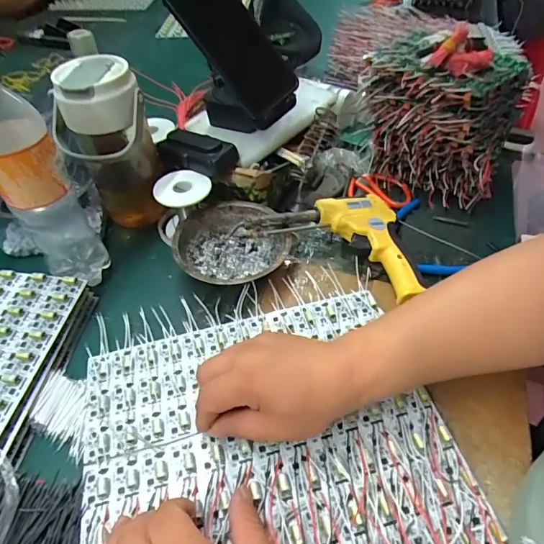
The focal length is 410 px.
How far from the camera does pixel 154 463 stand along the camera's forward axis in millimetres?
328

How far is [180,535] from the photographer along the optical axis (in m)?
0.239

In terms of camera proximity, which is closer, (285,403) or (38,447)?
(285,403)

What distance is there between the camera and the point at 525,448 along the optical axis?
0.328m

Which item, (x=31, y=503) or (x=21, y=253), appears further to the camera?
(x=21, y=253)

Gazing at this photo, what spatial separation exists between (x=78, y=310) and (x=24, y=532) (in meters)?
0.196

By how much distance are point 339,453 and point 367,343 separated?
94 millimetres

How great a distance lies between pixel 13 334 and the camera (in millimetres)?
384

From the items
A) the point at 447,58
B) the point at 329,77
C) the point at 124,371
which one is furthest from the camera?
the point at 329,77

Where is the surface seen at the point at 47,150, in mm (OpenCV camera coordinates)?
(-193, -105, 353)

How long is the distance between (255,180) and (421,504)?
35.8 centimetres

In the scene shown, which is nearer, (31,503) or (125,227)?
(31,503)

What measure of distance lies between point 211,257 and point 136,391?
6.08 inches

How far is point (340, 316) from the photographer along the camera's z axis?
0.415 metres

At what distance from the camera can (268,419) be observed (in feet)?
0.945

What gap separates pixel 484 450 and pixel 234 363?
21.3cm

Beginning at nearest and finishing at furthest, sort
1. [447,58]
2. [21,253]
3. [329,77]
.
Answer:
[447,58], [21,253], [329,77]

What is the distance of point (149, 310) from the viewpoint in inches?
16.66

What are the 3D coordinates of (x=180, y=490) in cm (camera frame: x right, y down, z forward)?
(-7.0, 16.8, 31.5)

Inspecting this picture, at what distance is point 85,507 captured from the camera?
310 mm

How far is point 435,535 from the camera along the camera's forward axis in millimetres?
281

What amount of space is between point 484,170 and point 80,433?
0.495m

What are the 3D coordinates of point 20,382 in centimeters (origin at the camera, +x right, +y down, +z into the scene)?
(-21.7, 9.5, 35.3)
